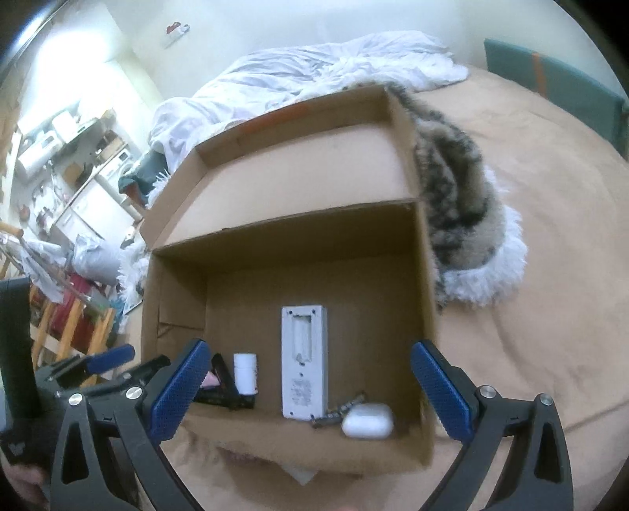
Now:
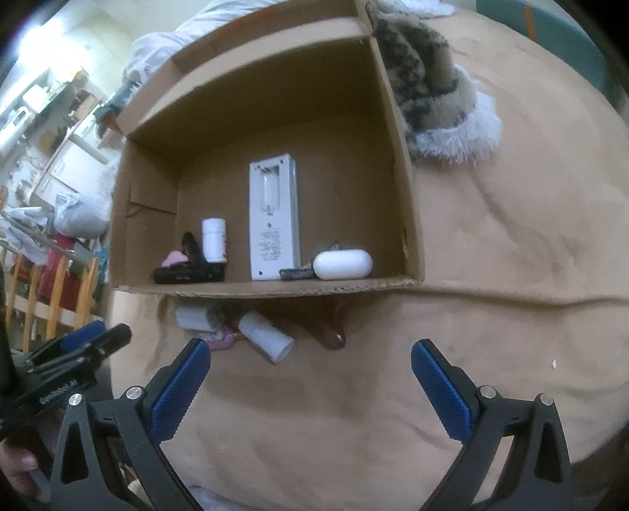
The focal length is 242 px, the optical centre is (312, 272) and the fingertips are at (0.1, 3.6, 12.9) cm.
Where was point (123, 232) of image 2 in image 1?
[153, 353]
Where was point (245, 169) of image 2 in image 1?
[277, 308]
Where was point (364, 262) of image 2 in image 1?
[385, 428]
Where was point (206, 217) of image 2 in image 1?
[237, 350]
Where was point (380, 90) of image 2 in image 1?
[419, 253]
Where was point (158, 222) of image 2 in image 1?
[187, 339]
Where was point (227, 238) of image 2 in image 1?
[258, 371]
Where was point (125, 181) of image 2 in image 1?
[153, 301]
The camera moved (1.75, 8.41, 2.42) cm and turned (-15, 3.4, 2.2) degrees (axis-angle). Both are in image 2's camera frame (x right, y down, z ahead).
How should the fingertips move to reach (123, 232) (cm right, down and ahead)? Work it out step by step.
Same point in image 1: (153, 353)
Lens distortion: too large to triangulate
Estimated depth ≈ 20.5 cm
Right of the camera ≈ -21.0 cm
Down from the camera ≈ -4.4 cm
From the fingertips = (right, down, depth) - fingertips = (-21.0, -4.4, 20.5) - (0.1, 3.6, 12.9) = (-21.1, -8.0, 7.6) cm
Between the fingers? no
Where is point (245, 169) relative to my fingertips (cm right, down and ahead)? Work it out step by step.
Same point in image 1: (277, 308)
Lens distortion: too large to triangulate
Estimated depth ≈ 25.2 cm
Right of the camera ≈ -7.7 cm
Down from the camera ≈ -11.8 cm
From the fingertips = (right, down, depth) - fingertips = (-7.7, -11.8, 25.2) - (0.1, 3.6, 12.9) = (-7.8, -15.4, 12.3) cm
Between the fingers? no
